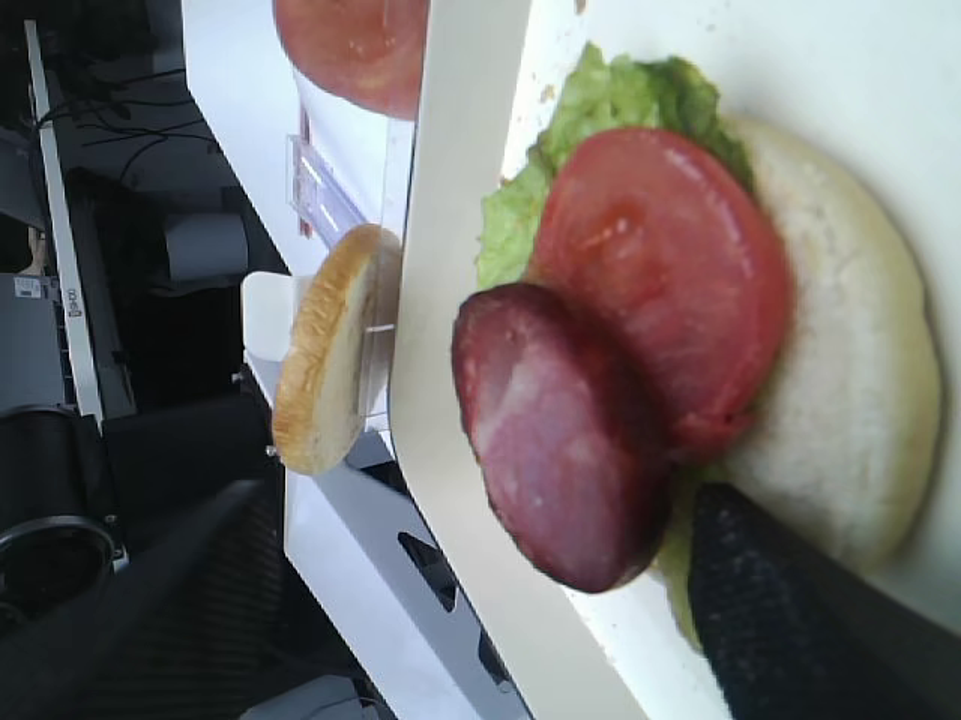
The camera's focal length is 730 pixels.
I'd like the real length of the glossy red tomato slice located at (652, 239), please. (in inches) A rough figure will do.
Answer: 2 in.
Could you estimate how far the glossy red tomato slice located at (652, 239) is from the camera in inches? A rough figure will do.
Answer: 5 in.
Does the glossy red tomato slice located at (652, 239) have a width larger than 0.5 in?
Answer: Yes.
